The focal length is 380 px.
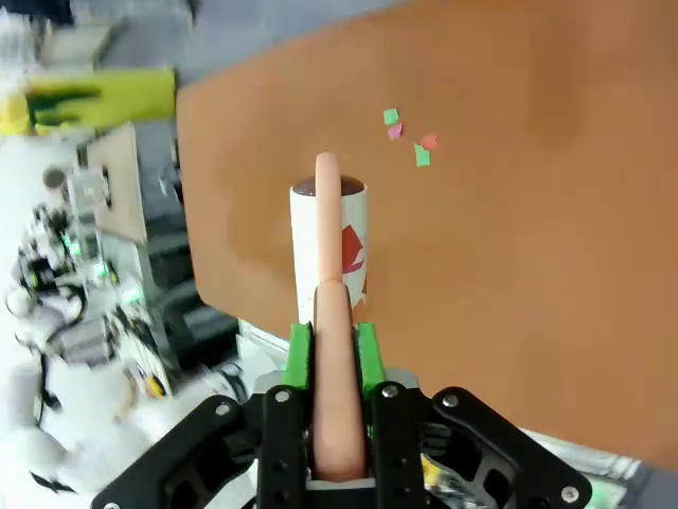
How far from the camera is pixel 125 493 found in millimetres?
84

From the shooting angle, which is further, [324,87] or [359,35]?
[324,87]

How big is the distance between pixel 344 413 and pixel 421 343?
45.0 centimetres

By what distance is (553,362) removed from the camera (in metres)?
0.422

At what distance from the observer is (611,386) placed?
1.206ft

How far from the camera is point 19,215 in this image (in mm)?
3456

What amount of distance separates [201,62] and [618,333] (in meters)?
2.934

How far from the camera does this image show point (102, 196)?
2.090 m

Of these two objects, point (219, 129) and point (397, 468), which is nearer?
point (397, 468)

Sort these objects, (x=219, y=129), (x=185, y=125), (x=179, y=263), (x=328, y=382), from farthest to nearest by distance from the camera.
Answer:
(x=179, y=263)
(x=185, y=125)
(x=219, y=129)
(x=328, y=382)

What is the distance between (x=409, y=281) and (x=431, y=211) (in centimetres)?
11.2

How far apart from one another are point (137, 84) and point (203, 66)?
52.9 centimetres

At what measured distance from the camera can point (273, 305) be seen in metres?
0.818

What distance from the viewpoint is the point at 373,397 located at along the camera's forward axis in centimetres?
13.8

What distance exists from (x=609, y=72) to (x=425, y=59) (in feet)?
0.804

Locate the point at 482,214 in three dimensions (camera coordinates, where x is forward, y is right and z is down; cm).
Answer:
(46.0, 17.9, -5.9)

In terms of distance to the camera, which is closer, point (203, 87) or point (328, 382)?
point (328, 382)

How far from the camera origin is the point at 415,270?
550 millimetres

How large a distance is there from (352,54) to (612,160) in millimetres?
407

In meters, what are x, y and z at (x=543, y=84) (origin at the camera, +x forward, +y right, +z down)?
(0.365, 0.233, -0.203)

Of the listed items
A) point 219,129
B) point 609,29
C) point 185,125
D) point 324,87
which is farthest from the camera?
point 185,125

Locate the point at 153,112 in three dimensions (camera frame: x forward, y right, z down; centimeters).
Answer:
(253.1, -141.6, -112.7)

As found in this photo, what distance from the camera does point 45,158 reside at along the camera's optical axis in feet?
12.284
